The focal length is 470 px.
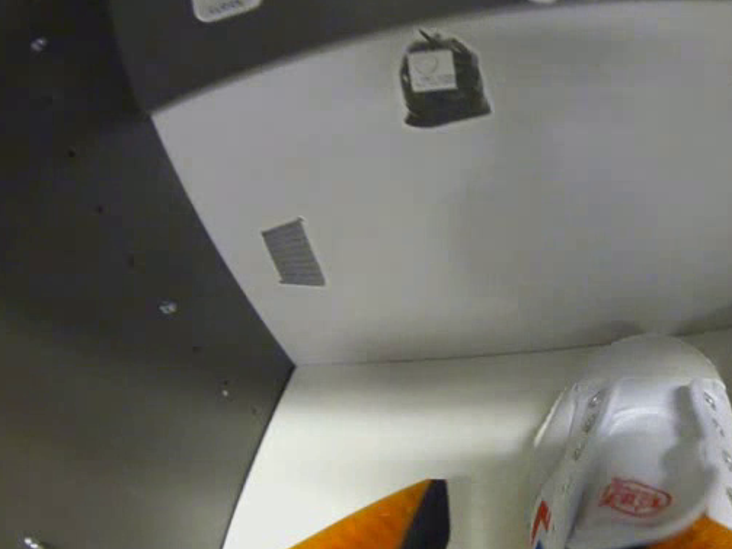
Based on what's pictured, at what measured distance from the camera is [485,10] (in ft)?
0.45

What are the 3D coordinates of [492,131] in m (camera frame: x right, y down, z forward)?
(0.046, -0.062, 0.165)

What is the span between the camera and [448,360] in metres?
0.26

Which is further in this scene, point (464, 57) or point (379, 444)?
point (379, 444)

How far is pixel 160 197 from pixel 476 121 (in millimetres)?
159

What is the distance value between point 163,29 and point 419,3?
11.9 centimetres

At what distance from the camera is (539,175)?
0.559ft

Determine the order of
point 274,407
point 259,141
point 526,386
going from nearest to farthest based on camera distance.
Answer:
1. point 259,141
2. point 526,386
3. point 274,407

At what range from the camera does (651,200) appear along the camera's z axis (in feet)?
0.53

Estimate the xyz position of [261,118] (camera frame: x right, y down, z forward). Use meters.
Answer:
(-0.050, -0.074, 0.190)

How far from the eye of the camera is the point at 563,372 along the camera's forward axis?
0.729ft

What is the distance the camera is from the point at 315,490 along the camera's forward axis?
0.22m

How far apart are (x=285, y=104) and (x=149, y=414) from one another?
166 mm

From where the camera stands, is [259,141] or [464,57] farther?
[259,141]

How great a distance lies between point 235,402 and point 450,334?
5.22 inches

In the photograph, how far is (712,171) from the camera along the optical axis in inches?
5.61

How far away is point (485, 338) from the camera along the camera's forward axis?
240mm

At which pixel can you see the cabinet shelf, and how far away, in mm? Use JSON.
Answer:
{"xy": [342, 423], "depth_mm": 252}
